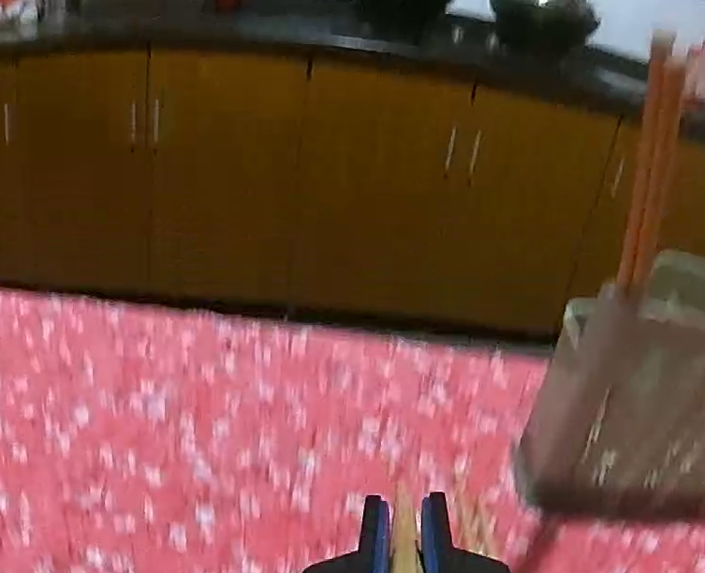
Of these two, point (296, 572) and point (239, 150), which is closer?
point (296, 572)

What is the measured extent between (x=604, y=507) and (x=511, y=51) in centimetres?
139.7

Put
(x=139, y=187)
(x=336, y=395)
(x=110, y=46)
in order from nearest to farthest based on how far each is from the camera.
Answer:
1. (x=336, y=395)
2. (x=110, y=46)
3. (x=139, y=187)

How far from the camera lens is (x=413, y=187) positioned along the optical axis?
54.51 inches

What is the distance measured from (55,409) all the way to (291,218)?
1131mm

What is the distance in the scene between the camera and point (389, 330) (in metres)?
1.60

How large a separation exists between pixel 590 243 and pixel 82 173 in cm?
133.3

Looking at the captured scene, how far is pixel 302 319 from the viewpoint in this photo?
157.8 cm

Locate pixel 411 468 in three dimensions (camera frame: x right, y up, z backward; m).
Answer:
(0.033, -0.104, -0.319)

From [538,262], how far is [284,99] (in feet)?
2.53

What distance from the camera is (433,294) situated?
1532 millimetres

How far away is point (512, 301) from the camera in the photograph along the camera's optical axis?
1537 mm

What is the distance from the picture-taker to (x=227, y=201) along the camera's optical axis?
1401 mm

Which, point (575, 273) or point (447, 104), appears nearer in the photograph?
point (447, 104)

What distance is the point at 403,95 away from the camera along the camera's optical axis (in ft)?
4.19

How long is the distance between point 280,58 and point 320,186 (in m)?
0.33

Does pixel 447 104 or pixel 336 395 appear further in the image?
pixel 447 104

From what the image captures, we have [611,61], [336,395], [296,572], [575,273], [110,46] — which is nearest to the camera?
[296,572]

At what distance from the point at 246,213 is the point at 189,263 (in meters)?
0.21

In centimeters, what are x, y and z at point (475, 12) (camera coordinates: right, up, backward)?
(36.7, 88.9, -167.8)

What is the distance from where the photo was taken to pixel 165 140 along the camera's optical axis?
51.90 inches

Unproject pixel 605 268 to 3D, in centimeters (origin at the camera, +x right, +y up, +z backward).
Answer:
(68.8, 6.4, -148.2)

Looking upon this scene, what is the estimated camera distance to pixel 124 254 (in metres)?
1.47
